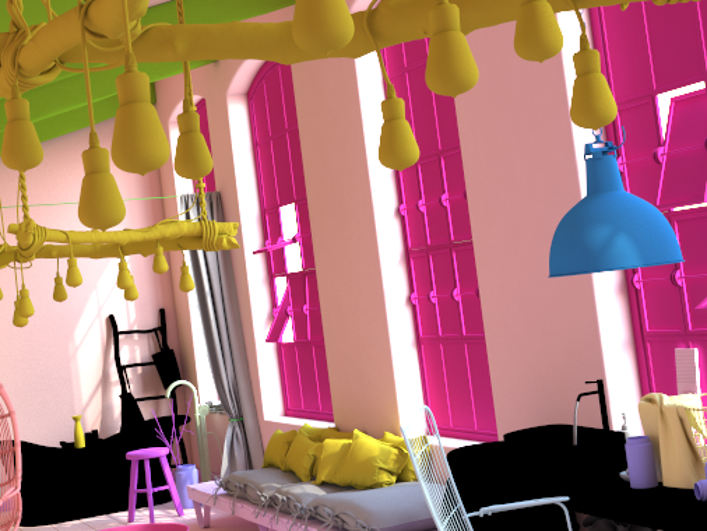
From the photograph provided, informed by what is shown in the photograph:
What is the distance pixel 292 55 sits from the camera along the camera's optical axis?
123 inches

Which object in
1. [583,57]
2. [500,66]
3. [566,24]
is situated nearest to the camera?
[583,57]

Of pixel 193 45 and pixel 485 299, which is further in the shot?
pixel 485 299

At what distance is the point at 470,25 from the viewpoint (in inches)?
115

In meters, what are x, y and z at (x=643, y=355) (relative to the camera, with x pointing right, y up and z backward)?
(1.42, -0.44, -6.20)

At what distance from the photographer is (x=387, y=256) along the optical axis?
831cm

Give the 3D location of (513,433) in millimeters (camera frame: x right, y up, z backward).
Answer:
(739, -779, -5836)

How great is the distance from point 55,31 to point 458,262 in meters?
5.21

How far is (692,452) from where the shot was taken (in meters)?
5.02

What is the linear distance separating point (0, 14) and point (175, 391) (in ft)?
22.6

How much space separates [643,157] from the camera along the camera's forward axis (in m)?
6.05

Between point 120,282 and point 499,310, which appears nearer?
point 499,310

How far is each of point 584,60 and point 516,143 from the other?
3.93m

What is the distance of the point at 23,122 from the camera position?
9.62ft

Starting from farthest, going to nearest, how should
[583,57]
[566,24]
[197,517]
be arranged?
[197,517]
[566,24]
[583,57]

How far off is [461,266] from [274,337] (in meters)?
3.09

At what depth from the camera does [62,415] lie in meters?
12.1

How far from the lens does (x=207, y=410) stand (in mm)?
11584

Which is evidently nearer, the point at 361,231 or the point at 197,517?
the point at 361,231

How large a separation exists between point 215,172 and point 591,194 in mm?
6559

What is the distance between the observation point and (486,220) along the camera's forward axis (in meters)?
6.99

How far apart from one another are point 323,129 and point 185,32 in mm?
5787

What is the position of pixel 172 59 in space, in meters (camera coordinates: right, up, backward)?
(-0.46, 0.53, -3.13)
